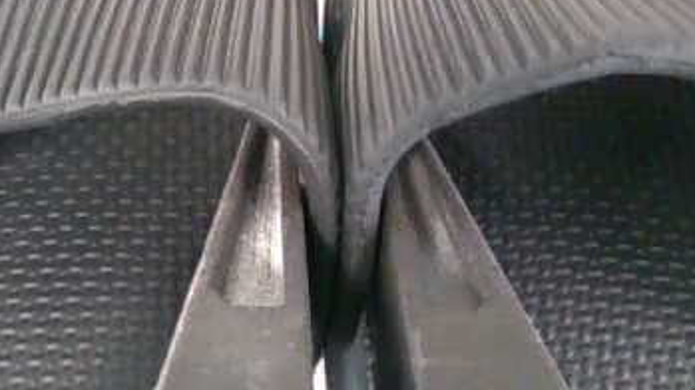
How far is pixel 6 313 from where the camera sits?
10.9cm

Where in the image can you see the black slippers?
(287, 84)

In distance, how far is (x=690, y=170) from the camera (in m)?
0.124

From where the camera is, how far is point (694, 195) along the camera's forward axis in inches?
4.90

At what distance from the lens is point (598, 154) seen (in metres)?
0.126

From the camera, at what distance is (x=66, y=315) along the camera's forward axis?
0.354ft

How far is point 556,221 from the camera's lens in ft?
0.404

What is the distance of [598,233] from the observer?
12.4 centimetres
